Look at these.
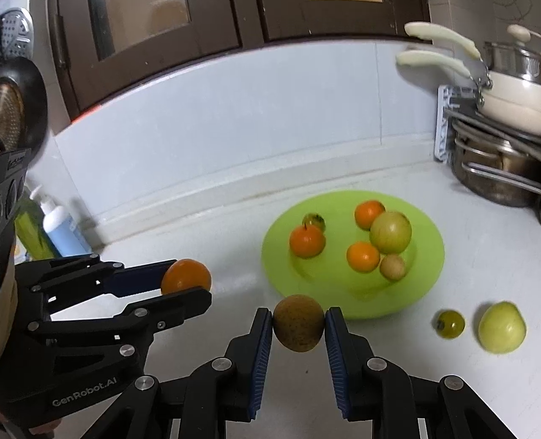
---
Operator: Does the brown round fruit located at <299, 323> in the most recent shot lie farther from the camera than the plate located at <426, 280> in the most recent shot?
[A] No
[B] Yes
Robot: [A]
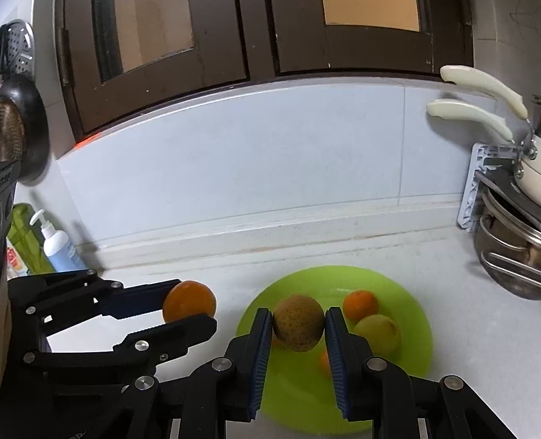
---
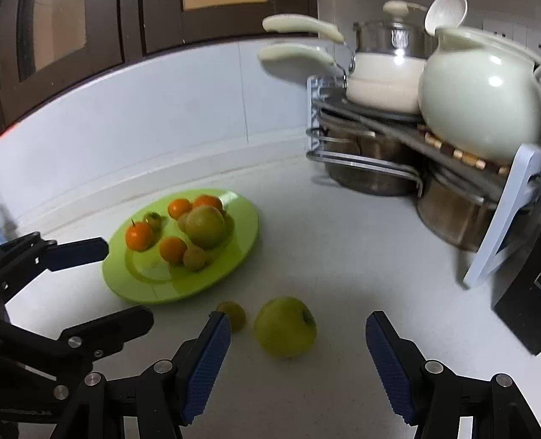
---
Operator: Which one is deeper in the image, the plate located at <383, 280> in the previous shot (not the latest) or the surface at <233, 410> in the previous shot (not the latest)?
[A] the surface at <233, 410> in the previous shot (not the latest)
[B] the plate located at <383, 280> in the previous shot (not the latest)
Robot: [B]
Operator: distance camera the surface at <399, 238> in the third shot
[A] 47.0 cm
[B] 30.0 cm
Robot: [B]
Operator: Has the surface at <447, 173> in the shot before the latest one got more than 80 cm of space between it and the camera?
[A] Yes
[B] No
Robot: [B]
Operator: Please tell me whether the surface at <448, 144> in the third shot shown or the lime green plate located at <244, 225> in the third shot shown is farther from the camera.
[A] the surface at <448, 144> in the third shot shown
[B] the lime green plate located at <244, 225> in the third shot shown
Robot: [B]
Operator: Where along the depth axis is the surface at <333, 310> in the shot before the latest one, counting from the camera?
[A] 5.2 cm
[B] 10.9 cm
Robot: [B]
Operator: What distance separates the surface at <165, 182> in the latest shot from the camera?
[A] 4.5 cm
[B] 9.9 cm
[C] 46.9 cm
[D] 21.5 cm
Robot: [C]
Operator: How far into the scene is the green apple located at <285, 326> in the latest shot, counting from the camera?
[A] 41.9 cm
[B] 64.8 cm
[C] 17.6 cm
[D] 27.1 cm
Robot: [C]
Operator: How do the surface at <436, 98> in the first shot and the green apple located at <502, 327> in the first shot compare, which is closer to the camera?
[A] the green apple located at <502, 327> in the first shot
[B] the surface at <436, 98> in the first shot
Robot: [A]
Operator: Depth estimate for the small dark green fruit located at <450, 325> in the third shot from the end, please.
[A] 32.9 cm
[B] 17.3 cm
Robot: [B]
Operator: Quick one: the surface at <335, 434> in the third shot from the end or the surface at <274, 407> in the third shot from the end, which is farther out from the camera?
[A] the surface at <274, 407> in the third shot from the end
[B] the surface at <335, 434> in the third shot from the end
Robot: [A]
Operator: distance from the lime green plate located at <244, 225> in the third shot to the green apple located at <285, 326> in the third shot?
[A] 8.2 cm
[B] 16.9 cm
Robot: [B]
